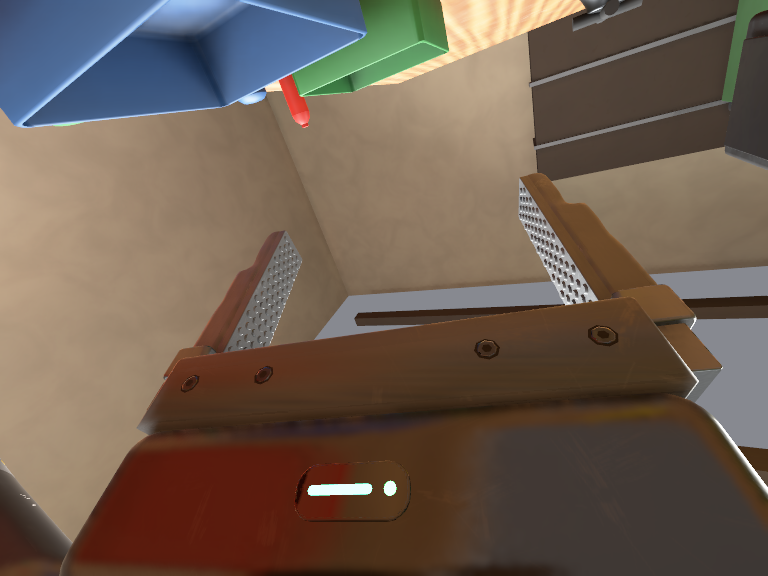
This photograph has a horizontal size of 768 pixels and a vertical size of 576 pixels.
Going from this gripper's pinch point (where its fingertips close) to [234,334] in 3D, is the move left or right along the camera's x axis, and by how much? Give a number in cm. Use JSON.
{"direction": "left", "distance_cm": 5.9}

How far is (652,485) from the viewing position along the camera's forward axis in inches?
1.58

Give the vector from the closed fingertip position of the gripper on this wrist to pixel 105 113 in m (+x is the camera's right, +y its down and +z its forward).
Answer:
(-0.170, -0.071, 0.031)

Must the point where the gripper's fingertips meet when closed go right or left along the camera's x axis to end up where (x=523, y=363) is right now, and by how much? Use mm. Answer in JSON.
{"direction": "right", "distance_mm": 19}

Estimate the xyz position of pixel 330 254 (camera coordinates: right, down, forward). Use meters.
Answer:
(-0.853, -0.534, 4.943)

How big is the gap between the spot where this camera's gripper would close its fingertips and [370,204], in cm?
426.4

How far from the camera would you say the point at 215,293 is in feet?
10.314

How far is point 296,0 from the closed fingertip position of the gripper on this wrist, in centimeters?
10.2

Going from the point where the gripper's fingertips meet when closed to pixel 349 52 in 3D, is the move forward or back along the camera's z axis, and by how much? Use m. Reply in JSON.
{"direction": "forward", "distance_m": 0.137}

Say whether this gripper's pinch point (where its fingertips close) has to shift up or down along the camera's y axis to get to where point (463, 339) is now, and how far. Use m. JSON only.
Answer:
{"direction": "down", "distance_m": 0.042}

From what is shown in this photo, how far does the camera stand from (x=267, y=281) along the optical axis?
0.437ft

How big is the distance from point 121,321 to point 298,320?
198.5 centimetres

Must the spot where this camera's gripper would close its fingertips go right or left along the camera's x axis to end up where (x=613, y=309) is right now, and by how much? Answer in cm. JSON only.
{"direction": "right", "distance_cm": 3.8}

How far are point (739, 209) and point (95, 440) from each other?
5.803 metres

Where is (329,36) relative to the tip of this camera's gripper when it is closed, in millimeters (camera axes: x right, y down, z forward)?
(-42, -132, 51)

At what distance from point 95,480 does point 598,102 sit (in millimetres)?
4781

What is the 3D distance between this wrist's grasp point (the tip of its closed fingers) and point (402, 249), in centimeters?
435.3

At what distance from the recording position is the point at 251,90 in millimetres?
240

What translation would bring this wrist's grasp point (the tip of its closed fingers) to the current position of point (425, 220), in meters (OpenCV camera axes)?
(0.543, -0.862, 3.955)

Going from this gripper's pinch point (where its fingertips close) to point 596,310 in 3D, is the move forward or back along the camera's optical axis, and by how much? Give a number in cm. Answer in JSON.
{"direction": "back", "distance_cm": 9.0}
